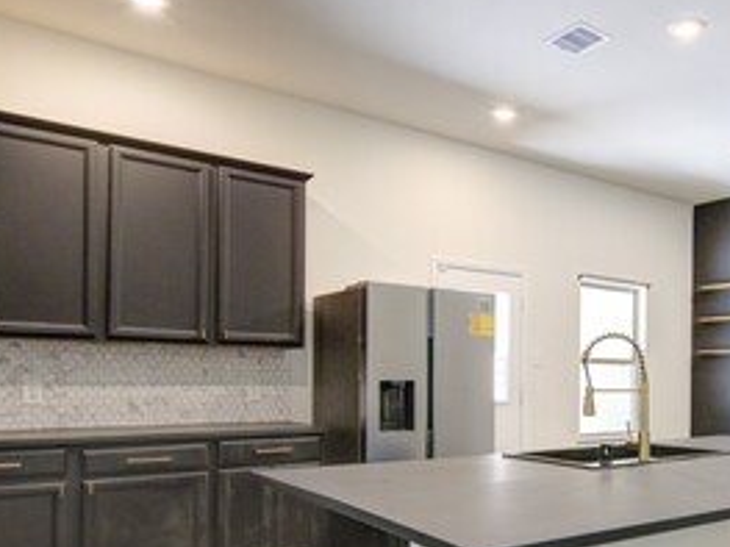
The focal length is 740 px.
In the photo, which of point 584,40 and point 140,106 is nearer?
point 584,40

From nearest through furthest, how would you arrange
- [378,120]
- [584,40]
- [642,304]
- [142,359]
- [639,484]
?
[639,484], [584,40], [142,359], [378,120], [642,304]

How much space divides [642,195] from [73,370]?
475 centimetres

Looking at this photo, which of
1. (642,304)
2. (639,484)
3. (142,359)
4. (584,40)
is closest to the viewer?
(639,484)

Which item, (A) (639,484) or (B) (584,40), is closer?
(A) (639,484)

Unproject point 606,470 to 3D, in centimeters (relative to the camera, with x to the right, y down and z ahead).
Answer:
(76, 62, 219)

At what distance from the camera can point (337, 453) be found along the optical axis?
4.39 meters

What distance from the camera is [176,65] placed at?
4.78 m

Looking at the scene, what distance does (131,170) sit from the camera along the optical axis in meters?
4.32

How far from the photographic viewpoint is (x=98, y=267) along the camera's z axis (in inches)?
165

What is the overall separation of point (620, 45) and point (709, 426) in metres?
4.22

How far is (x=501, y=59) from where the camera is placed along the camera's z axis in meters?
4.16

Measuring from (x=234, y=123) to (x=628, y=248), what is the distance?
3474 millimetres

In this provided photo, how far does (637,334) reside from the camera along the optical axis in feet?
21.3

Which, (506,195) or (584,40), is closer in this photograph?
(584,40)

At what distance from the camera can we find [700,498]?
1.63 meters

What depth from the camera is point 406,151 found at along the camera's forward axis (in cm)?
542

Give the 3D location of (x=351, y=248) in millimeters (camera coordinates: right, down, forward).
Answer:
(-38, -143, 5139)

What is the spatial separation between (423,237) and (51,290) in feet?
7.59

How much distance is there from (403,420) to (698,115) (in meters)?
2.73

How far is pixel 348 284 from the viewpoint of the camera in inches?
201

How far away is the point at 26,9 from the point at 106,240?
113 centimetres

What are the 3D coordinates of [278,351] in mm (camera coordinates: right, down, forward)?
(-474, 499, 4825)
